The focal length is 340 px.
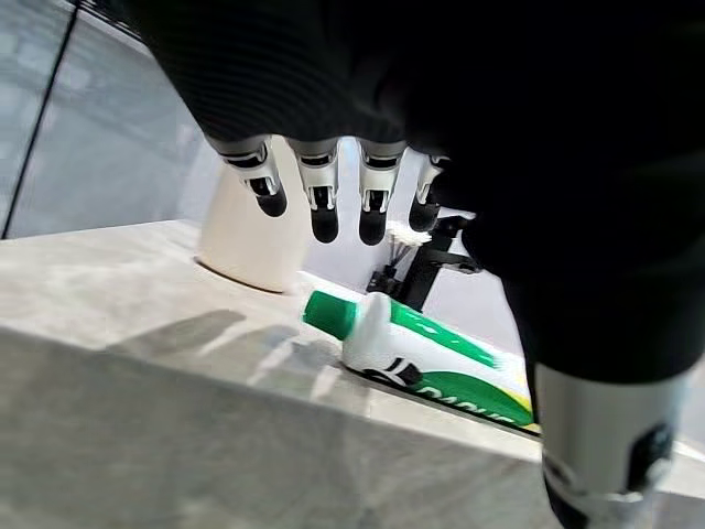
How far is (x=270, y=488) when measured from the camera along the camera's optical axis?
11.8 centimetres

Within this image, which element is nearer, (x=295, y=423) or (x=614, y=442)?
(x=614, y=442)

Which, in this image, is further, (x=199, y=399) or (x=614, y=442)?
(x=199, y=399)

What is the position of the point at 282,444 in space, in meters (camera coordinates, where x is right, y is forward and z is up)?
(-0.026, 0.117, -0.054)

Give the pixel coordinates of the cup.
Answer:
(255, 236)

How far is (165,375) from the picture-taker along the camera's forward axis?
10.3 centimetres

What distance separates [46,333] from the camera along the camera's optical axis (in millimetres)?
96

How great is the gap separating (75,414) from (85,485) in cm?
2.3

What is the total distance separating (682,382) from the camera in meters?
0.059

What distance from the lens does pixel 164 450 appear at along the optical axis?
0.105 m

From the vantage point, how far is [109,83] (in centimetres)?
47.0

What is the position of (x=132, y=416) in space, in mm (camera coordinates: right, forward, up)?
(-67, 102, -38)

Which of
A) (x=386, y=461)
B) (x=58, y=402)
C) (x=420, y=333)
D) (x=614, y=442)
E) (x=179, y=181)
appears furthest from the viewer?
(x=179, y=181)

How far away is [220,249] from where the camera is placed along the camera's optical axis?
0.264 meters

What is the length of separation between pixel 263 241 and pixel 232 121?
18.9 cm

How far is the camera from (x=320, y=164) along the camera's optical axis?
137 mm

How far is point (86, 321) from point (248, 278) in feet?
0.506

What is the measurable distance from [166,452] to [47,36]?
2.004 feet
